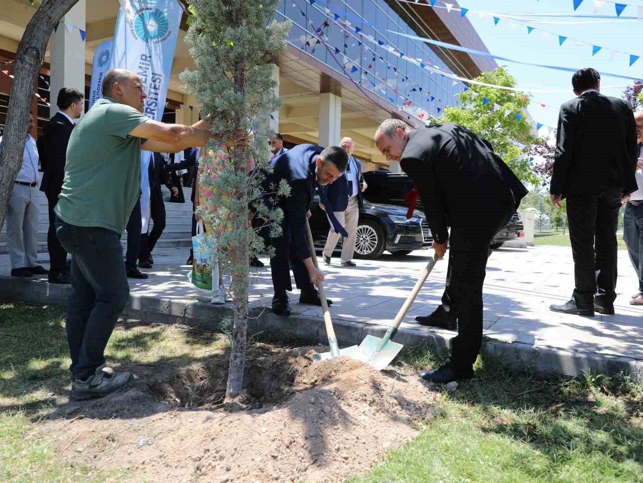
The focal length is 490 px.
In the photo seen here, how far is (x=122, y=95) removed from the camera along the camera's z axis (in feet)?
9.73

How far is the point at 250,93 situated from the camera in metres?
2.73

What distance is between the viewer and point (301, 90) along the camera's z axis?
1644 centimetres

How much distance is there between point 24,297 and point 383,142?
448 cm

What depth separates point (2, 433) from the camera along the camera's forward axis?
245 centimetres

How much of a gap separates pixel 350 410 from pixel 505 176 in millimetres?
1829

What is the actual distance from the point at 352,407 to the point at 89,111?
223cm

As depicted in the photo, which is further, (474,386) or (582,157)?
(582,157)

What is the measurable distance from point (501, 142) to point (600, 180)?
15.4m

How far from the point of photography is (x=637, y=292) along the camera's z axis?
5.51 meters

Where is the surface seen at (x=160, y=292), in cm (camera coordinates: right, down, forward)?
(-171, 55, 517)

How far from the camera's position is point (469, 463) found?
6.89ft

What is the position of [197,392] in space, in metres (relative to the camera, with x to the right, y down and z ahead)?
(-0.84, 1.02, 3.30)

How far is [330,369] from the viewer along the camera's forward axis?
3158 millimetres

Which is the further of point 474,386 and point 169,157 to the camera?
point 169,157

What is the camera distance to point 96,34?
1330 cm

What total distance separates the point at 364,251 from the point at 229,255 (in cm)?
669

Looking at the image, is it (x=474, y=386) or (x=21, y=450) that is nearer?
(x=21, y=450)

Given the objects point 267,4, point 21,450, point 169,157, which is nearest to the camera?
point 21,450

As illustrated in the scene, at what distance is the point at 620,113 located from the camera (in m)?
3.99

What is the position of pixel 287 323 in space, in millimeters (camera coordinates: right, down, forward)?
(-289, 697, 4147)

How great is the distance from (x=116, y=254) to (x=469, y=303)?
2183 mm

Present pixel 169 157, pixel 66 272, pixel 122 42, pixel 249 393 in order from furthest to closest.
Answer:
pixel 169 157 → pixel 122 42 → pixel 66 272 → pixel 249 393
